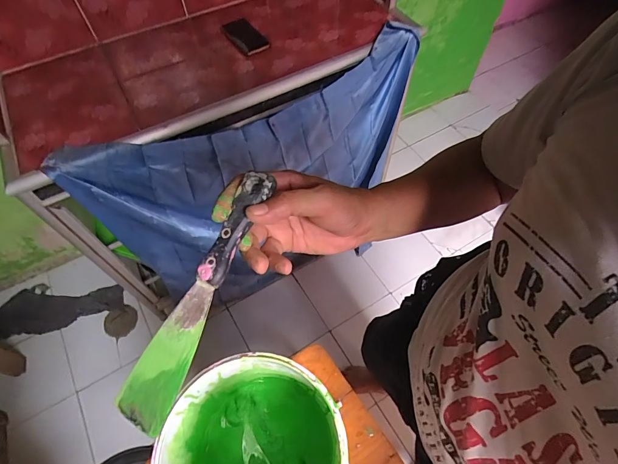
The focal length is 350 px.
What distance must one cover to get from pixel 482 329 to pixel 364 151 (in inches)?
36.24

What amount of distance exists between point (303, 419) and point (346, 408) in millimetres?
79

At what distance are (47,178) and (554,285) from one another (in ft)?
2.877

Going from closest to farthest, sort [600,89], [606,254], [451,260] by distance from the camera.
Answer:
[606,254] → [600,89] → [451,260]

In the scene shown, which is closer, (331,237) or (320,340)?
(331,237)

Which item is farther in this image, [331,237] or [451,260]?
[451,260]

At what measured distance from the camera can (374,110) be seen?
1.068 metres

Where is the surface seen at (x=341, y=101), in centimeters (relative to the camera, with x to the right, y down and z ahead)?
(8.9, -35.7, 96.7)

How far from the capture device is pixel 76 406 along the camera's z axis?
1.268 meters

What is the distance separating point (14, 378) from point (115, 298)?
0.441 metres

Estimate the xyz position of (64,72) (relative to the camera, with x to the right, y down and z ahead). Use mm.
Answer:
(-680, -445, 980)

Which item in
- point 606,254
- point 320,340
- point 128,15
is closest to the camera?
point 606,254

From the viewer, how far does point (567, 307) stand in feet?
0.740

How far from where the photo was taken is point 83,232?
88.5 cm

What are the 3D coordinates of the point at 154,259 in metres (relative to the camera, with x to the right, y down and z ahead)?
(-0.476, 0.085, 1.083)

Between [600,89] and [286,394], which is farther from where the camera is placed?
[286,394]

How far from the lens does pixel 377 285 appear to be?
57.72 inches

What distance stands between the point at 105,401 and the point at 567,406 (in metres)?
1.467

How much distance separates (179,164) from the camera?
843 millimetres

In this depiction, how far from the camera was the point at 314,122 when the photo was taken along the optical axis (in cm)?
96.5

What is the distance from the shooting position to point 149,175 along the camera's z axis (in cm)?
82.5

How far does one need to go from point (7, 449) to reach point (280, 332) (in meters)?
1.025

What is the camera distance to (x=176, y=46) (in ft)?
3.544
